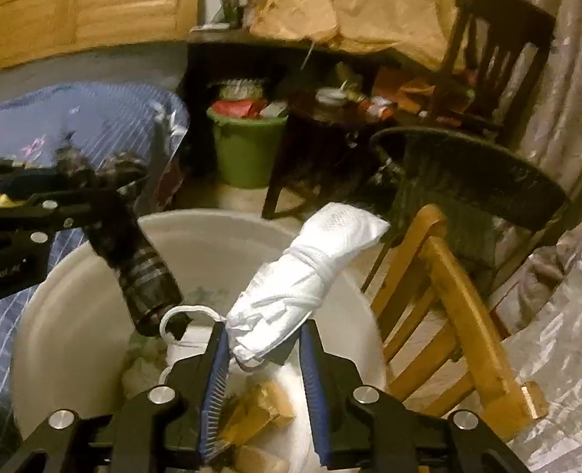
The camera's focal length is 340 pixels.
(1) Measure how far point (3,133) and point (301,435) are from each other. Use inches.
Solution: 30.8 inches
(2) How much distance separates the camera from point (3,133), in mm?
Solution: 495 millimeters
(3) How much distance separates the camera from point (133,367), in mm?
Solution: 324 millimeters
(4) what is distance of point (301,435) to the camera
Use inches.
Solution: 11.6 inches
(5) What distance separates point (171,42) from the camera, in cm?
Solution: 152.0 centimeters
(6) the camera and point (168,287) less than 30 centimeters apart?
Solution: Yes
